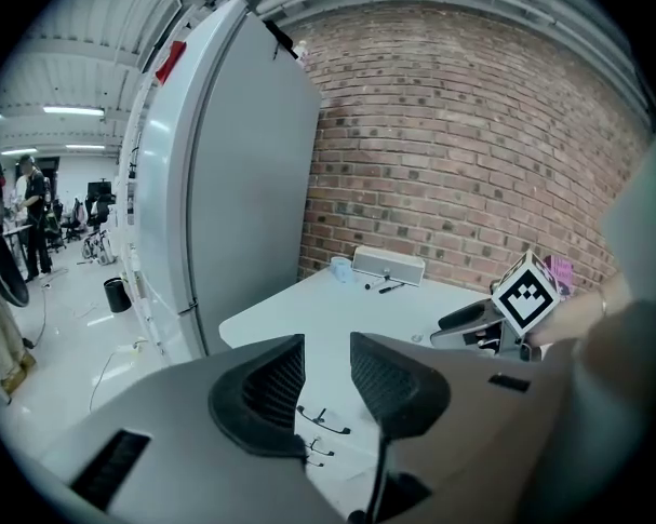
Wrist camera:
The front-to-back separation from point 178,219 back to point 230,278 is 17 cm.
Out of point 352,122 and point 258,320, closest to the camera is point 258,320.
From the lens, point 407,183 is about 58 cm away.
